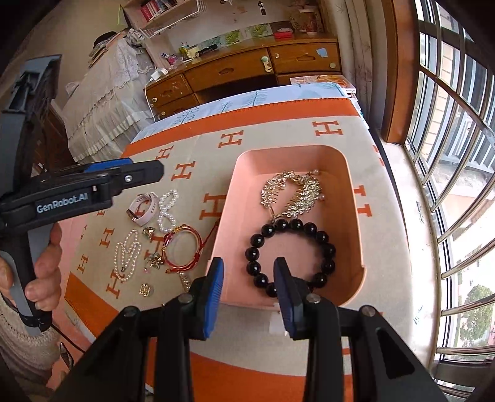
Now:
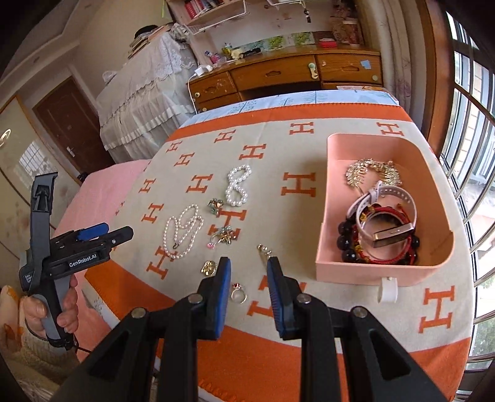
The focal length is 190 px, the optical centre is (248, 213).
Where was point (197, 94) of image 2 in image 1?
[154, 99]
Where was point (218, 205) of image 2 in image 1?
[150, 232]
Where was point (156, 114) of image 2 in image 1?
[118, 122]
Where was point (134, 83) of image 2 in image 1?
[95, 93]
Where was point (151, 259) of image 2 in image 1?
[108, 281]
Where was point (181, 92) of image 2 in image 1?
[140, 98]
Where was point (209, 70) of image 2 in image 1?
[165, 73]
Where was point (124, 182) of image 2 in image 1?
hidden
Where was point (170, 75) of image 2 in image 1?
[128, 82]
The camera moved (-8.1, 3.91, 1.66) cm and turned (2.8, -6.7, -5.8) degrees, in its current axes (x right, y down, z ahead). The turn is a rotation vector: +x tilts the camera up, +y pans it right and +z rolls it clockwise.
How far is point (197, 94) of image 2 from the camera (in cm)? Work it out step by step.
In image 1: (154, 99)
Lens distortion: too large to triangulate
Depth by eye ≈ 105.5 cm
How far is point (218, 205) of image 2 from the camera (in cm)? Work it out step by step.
In image 1: (150, 232)
Lens distortion: too large to triangulate
Depth by eye ≈ 26.2 cm
